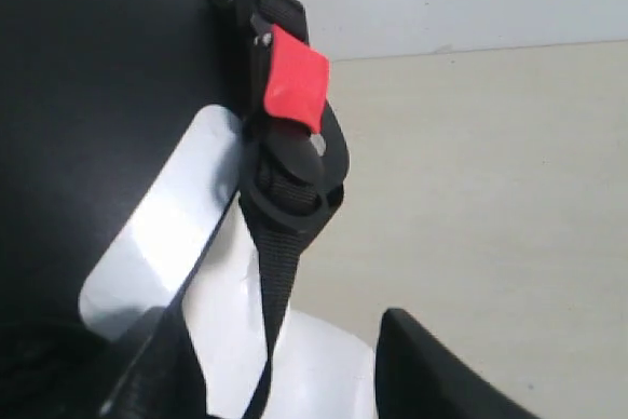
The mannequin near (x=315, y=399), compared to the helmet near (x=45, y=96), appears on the right side in the image.
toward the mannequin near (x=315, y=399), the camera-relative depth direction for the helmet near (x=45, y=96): farther
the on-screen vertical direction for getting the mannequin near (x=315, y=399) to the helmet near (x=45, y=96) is up
